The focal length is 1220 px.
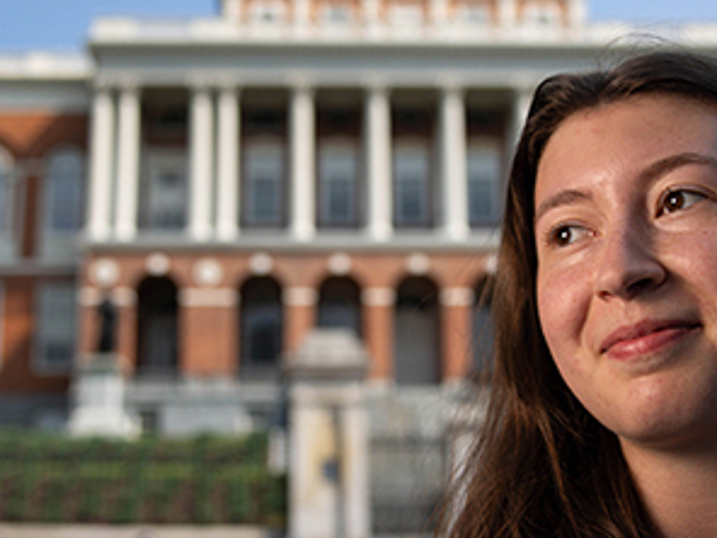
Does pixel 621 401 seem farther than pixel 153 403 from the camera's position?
No

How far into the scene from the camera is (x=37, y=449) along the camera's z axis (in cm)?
2030

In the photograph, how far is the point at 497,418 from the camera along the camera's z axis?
6.55 feet

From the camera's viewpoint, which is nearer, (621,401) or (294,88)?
(621,401)

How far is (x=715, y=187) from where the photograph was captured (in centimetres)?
162

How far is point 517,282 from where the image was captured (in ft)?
6.59

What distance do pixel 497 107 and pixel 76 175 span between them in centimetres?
1623

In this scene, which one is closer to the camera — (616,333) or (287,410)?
(616,333)

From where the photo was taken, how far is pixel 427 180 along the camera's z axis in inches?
1834

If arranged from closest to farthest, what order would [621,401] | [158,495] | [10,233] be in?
[621,401] → [158,495] → [10,233]

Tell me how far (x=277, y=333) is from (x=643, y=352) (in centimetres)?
4297

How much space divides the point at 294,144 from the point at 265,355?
7644mm

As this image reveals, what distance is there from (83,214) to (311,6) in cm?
1189

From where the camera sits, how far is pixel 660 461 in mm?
1651

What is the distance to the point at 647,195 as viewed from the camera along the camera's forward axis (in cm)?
165

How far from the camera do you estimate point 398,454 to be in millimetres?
20756

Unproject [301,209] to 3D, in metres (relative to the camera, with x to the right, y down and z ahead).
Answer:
(-1.96, -2.08, 42.86)

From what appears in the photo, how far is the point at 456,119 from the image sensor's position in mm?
43252

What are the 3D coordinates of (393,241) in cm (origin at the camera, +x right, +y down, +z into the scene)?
(126, -98, 4291)

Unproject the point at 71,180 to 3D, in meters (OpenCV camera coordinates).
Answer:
(-10.88, -3.37, 47.26)

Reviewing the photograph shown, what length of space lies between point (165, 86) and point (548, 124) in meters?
43.4

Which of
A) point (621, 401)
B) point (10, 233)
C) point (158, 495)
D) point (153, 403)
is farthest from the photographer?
point (10, 233)

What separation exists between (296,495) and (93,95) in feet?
105
